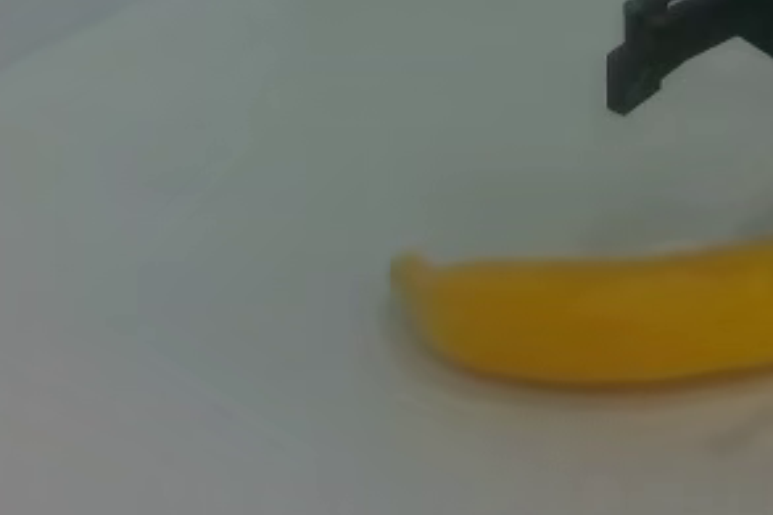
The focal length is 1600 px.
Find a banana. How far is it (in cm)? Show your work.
Pixel: (689, 315)
Opposite edges: (685, 254), (695, 378)
Apparent size = sqrt((695 - 685)^2 + (378 - 254)^2) = 124 px
Physical size: about 3.7 cm
Depth = focal length * physical size / apparent size = 1600 * 3.7 / 124 = 47.7 cm
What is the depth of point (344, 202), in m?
0.621
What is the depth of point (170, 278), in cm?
56.8
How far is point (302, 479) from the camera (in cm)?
44.3
